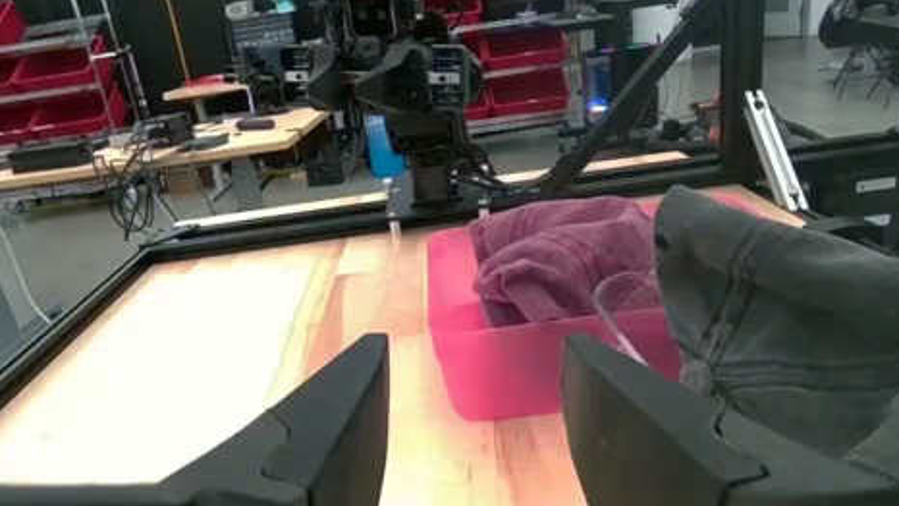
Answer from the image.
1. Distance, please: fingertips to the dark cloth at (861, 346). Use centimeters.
22.2 centimeters
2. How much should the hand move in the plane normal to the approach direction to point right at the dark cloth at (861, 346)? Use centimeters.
right 16.9 centimeters and down 6.6 centimeters
